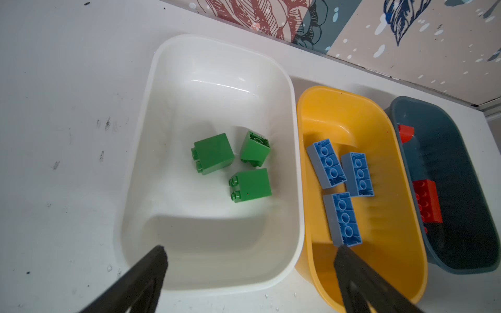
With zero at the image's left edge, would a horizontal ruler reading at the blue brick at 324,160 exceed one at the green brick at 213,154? Yes.
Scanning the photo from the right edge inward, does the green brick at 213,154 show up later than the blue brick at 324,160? Yes.
